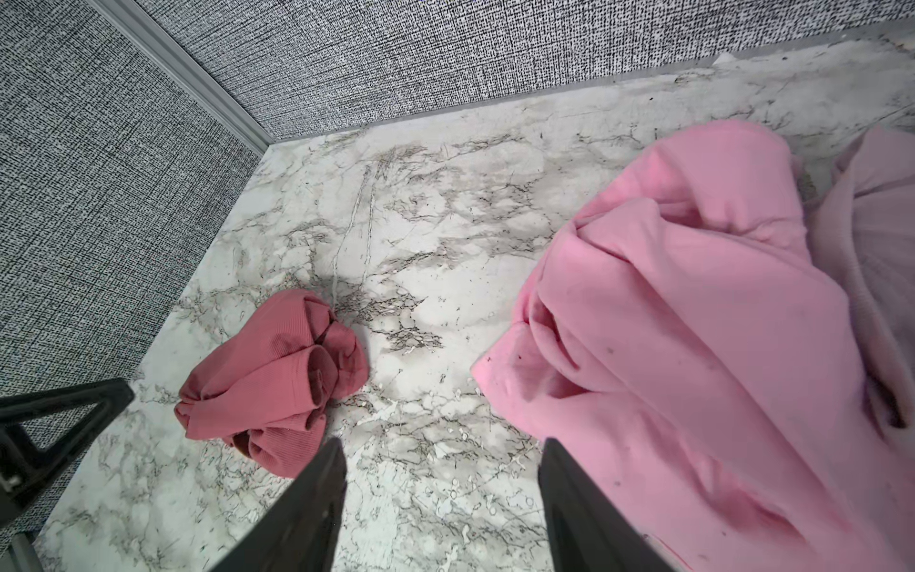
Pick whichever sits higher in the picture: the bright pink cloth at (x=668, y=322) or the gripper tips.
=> the bright pink cloth at (x=668, y=322)
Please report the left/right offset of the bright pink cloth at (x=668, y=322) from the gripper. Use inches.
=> 4.5 right
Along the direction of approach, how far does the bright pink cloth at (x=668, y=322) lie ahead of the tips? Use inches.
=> 2.8
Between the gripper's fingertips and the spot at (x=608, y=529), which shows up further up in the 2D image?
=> the gripper's fingertips
